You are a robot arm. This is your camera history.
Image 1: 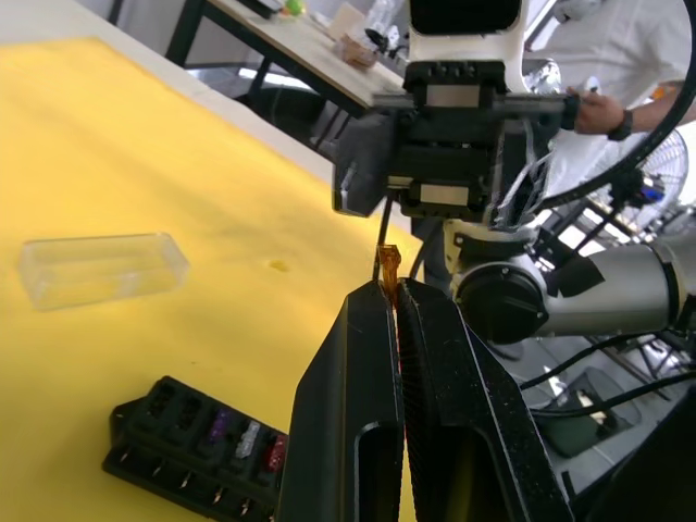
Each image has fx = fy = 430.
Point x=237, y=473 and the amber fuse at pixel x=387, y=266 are 155 mm apart.
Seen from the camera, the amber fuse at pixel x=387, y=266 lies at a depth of 95 mm.
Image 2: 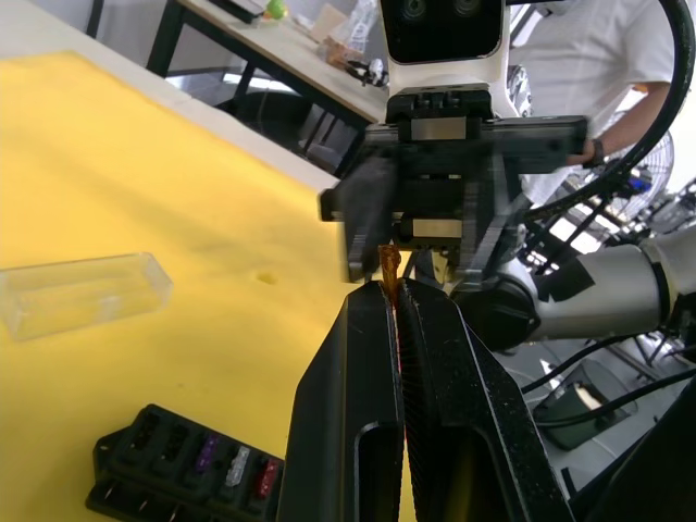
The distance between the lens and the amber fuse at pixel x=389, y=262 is 93 mm.
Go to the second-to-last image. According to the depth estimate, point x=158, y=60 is 636 mm from the camera.
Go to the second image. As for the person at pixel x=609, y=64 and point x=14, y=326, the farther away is the person at pixel x=609, y=64.
